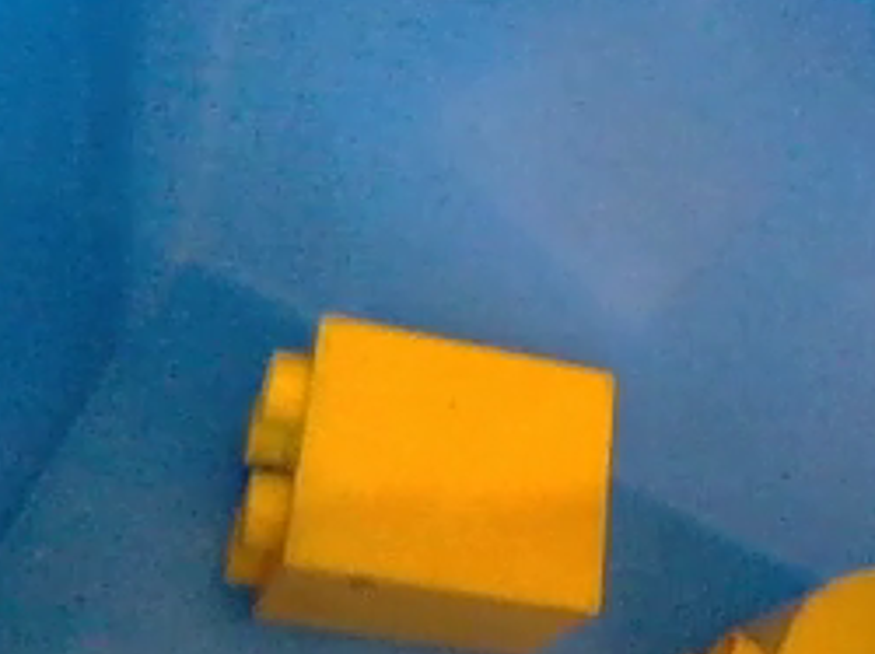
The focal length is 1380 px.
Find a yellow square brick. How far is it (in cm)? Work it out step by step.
Pixel: (428, 491)
Edges: (250, 459), (606, 516)
Size in the image = √((606 − 250)² + (516 − 459)²) = 361 px
True size ≈ 4.5 cm
Distance from the camera = focal length × true size ÷ size in the image = 1380 × 4.5 ÷ 361 = 17.2 cm
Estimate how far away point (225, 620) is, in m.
0.18
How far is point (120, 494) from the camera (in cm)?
18.1
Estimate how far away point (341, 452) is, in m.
0.16
